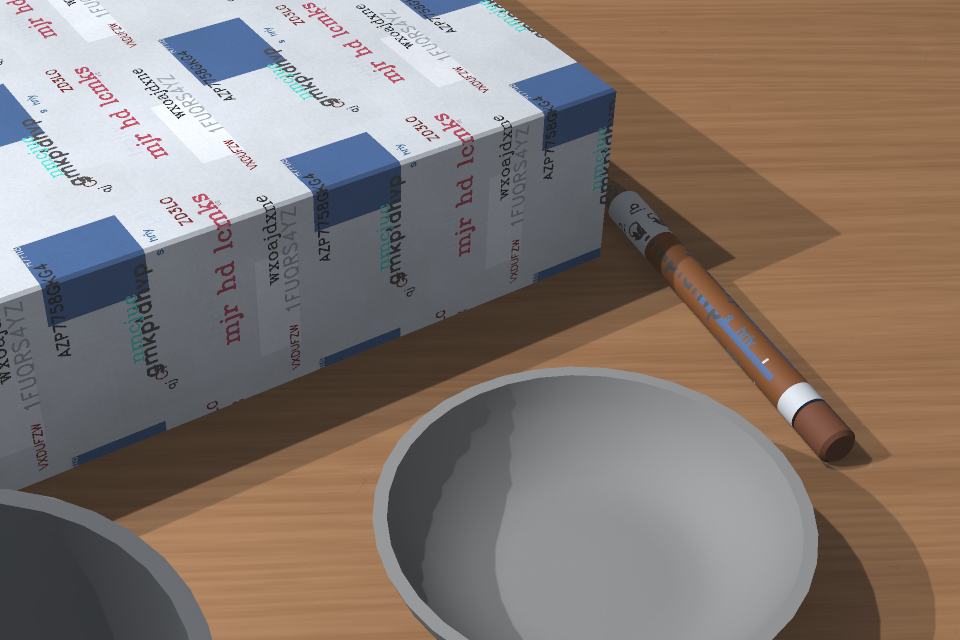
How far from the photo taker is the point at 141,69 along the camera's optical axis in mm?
413

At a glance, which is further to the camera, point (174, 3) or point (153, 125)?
point (174, 3)

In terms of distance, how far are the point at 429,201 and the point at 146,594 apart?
7.19 inches

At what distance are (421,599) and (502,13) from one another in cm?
18.1

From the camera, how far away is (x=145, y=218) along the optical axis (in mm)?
364

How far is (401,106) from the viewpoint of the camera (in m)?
0.40

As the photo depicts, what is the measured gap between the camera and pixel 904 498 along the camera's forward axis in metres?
0.38

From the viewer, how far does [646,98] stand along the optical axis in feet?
1.69

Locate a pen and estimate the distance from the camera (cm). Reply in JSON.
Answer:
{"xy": [731, 326], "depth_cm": 41.3}

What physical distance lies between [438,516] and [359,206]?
0.255ft

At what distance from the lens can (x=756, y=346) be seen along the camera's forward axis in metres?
0.41

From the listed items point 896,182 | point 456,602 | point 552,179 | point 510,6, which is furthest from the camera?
point 510,6

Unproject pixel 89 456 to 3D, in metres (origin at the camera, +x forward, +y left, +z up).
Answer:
(0.379, 0.091, -0.032)

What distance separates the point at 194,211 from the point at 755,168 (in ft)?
0.62

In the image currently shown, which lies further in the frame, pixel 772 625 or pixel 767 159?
pixel 767 159

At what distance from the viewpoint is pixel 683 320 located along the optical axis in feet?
1.41

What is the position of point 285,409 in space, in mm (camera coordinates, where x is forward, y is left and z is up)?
(397, 48, -22)

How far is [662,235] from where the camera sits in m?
0.44
